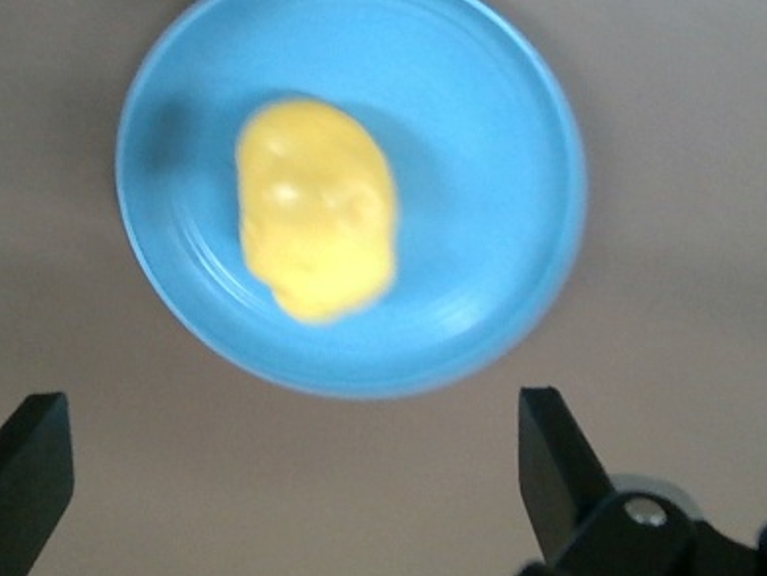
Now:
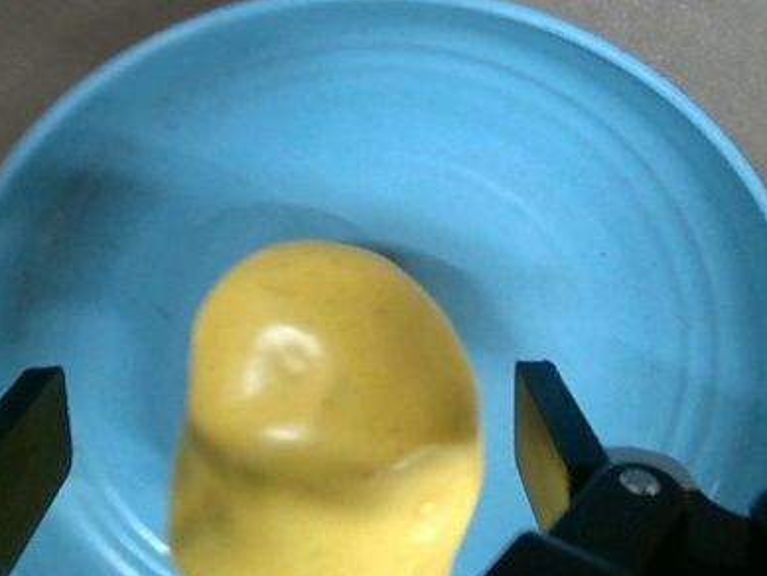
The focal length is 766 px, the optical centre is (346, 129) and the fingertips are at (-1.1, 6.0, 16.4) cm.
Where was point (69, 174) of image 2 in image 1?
[165, 98]
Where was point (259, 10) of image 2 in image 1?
out of view
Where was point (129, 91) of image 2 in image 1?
[184, 47]
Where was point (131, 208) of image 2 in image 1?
[201, 111]
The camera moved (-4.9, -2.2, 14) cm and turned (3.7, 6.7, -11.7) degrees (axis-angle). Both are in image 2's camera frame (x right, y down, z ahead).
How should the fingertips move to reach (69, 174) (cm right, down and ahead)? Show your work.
In image 1: (165, 98)
Lens distortion: small
With the camera's turn undone = (165, 98) rotated by (-3.7, -6.7, 11.7) degrees = (74, 100)
Parallax in y = 100 - 174 = -74 px
Pixels from centre = 100 - 129 = -29 px
Depth = (focal length * move down - pixels from centre * move ahead) / parallax = (766 * (-2.2) - (-29) * 14) / (-74) = (-1685.2 - (-406)) / (-74) = -1279.2 / (-74) = 17.3 cm
Right of the camera = (x - centre x) * depth / focal length = (69 - 346) * 17.3 / 766 = -6.3 cm
Down from the camera = (y - centre y) * depth / focal length = (174 - 129) * 17.3 / 766 = 1.0 cm
Offset = (right, down, depth) - fingertips = (-6.3, 1.0, 17.3) - (-1.1, 6.0, 16.4) = (-5.2, -5.0, 0.9) cm
Between the fingers? no
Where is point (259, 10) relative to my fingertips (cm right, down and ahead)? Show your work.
In image 1: out of view, so can't triangulate
Depth by eye ≈ 15.9 cm
Right of the camera = (x - centre x) * depth / focal length = (259 - 346) * 15.9 / 766 = -1.8 cm
Down from the camera = (y - centre y) * depth / focal length = (10 - 129) * 15.9 / 766 = -2.5 cm
Offset = (right, down, depth) - fingertips = (-1.8, -2.5, 15.9) - (-1.1, 6.0, 16.4) = (-0.7, -8.5, -0.5) cm
Between the fingers? no
